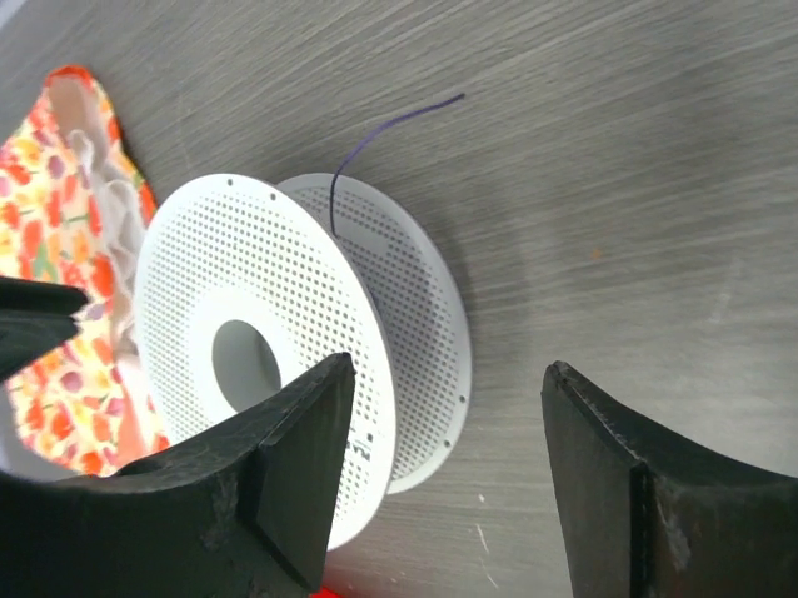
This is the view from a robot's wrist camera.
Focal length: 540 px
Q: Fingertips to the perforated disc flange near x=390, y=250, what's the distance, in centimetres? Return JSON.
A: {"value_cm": 15.5}
